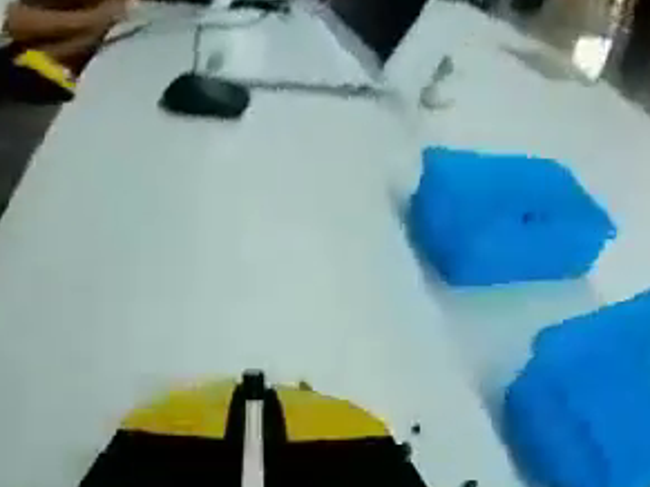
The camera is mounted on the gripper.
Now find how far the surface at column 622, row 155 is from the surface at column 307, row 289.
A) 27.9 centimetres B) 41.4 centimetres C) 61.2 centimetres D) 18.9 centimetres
C)
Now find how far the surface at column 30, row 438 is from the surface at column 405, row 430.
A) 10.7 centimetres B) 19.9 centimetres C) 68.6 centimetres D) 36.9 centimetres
B)
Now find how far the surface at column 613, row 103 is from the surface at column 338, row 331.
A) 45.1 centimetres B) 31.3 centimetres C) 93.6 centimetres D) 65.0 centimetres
C)
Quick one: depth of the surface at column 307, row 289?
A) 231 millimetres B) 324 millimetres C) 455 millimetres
B)
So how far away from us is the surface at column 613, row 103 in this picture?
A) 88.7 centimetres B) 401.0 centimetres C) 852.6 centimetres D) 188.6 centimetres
A)
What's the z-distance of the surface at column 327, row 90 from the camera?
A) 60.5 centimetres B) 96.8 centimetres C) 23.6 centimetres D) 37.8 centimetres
A)
